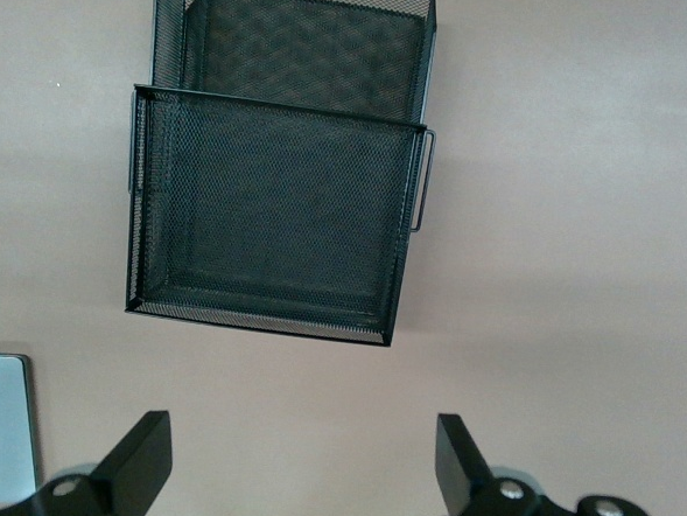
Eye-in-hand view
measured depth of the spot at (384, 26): 500 millimetres
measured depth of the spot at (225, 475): 609 millimetres
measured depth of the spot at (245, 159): 437 millimetres
